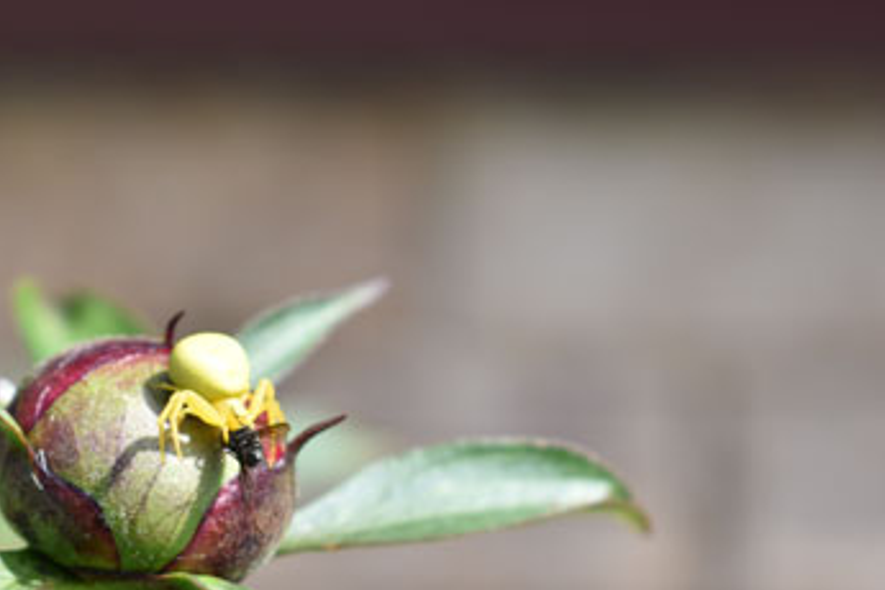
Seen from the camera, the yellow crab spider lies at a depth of 19.4 centimeters.
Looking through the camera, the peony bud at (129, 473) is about 19.4 centimeters away.
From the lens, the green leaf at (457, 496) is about 21.0 centimeters away.
